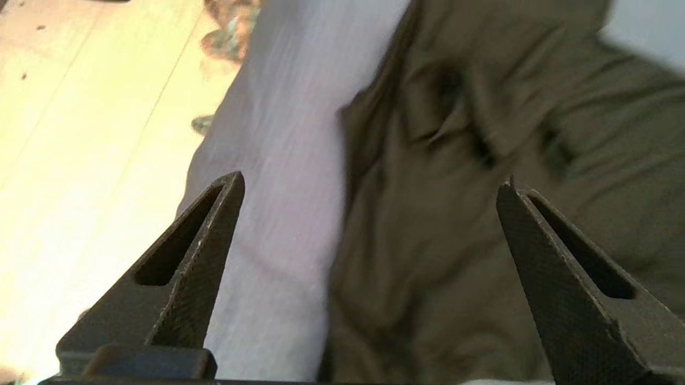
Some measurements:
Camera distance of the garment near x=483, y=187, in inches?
11.2 inches
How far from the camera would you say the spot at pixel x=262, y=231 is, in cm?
25.7 centimetres
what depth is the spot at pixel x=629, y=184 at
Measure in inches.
12.3 inches
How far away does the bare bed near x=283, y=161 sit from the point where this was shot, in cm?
26.7 centimetres
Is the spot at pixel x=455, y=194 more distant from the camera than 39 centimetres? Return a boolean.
False
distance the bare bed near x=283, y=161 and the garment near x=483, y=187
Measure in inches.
6.4 inches
